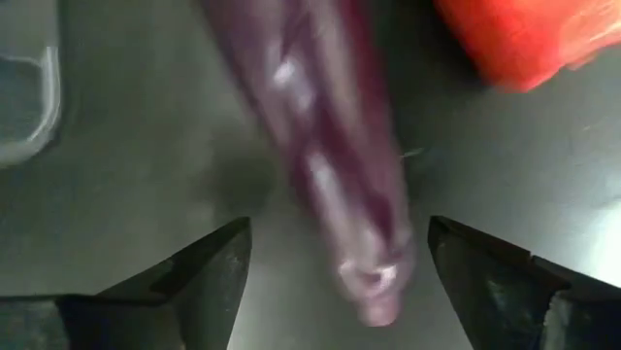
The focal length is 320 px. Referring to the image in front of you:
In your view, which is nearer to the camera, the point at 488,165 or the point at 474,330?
the point at 474,330

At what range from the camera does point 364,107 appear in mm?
92

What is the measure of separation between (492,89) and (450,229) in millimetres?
67

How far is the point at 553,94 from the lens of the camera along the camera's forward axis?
0.413 feet

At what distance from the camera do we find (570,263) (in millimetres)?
142

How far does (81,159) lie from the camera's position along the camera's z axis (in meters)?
0.126

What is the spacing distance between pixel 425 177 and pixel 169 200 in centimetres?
10.7

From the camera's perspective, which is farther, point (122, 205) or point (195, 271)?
point (122, 205)

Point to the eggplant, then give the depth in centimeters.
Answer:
(330, 146), 9.6 centimeters

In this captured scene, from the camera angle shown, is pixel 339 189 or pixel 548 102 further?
pixel 548 102

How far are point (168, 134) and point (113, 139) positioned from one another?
0.87 inches

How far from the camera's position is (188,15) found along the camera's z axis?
0.116 meters

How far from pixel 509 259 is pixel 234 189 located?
0.325 ft

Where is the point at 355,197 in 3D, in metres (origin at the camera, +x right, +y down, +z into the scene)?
(0.012, 0.007, 0.102)

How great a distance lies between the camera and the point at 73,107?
0.398 feet

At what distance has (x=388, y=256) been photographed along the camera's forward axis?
0.114m

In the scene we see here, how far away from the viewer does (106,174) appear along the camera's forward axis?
128 millimetres

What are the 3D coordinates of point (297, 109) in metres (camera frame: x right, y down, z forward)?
(-0.006, -0.019, 0.091)
